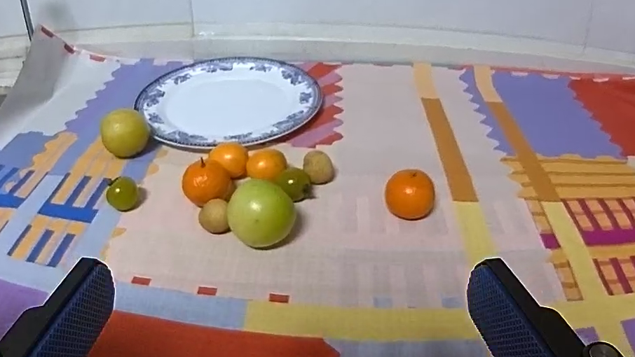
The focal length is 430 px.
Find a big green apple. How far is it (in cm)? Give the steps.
Position in the image: (261, 213)
Edges: (235, 189), (285, 239)
Size in the image = √((285 − 235)² + (239 − 189)²) = 71 px
Actual size ≈ 5.0 cm
Depth = focal length × actual size ÷ size in the image = 430 × 5.0 ÷ 71 = 30.3 cm
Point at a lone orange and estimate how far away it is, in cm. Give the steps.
Position in the image: (409, 194)
Edges: (384, 194), (435, 194)
Size in the image = 435 − 384 = 51 px
Actual size ≈ 4.1 cm
Depth = focal length × actual size ÷ size in the image = 430 × 4.1 ÷ 51 = 34.6 cm
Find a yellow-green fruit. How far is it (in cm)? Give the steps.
Position in the image: (124, 132)
Edges: (125, 108), (125, 158)
Size in the image = 158 − 108 = 50 px
Actual size ≈ 4.9 cm
Depth = focal length × actual size ÷ size in the image = 430 × 4.9 ÷ 50 = 42.1 cm
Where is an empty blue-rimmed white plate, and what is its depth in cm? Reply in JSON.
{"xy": [173, 124], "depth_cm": 46.4}
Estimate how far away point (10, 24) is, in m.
0.62
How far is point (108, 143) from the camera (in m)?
0.40
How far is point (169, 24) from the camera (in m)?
0.60
